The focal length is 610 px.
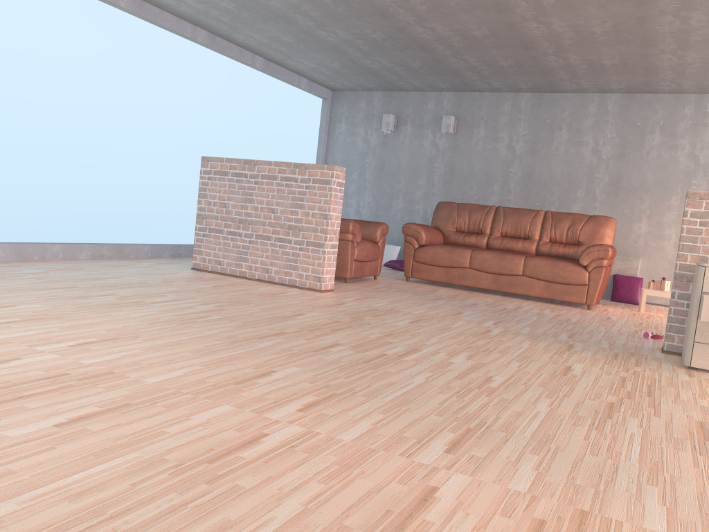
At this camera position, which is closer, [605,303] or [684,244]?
[684,244]

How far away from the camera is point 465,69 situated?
7073 millimetres

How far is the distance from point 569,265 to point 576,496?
4.73 meters

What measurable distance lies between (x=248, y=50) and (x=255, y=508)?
22.2 ft

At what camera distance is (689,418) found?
8.18ft

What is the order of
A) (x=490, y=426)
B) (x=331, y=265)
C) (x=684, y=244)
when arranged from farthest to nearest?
(x=331, y=265)
(x=684, y=244)
(x=490, y=426)

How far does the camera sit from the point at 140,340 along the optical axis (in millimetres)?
2788

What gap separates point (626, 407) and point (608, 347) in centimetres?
152

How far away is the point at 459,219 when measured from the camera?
726 centimetres

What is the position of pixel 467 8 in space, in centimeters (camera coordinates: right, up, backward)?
(94, 214, -510)

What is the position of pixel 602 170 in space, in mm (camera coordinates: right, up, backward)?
(3030, 1174, -7516)

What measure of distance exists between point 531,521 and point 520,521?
3cm

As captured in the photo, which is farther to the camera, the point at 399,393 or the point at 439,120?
the point at 439,120

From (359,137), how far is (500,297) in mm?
3780

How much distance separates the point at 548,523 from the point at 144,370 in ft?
5.07

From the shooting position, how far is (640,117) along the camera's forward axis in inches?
288

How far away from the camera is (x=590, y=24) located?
5.16 m

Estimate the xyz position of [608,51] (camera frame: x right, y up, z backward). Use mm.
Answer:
(2415, 2034, -5829)

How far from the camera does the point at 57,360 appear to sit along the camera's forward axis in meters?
2.33

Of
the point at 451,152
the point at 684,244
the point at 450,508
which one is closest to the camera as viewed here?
the point at 450,508

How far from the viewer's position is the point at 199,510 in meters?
1.32

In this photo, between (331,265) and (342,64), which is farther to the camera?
(342,64)

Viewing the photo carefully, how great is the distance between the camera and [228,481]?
1481 millimetres
